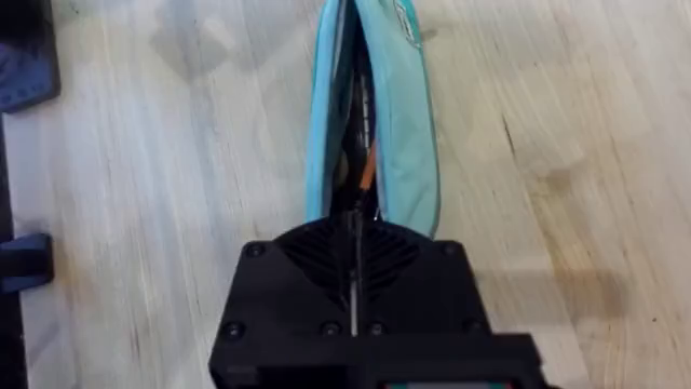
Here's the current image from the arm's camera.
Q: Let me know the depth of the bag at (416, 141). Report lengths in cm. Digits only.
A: 24.8
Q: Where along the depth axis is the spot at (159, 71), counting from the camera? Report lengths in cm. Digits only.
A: 36.1
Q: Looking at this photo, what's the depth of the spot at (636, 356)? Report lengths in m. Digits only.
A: 0.260
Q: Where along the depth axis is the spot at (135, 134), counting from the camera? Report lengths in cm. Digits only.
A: 35.7
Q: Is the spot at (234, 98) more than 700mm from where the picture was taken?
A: No
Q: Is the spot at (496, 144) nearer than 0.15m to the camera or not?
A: No
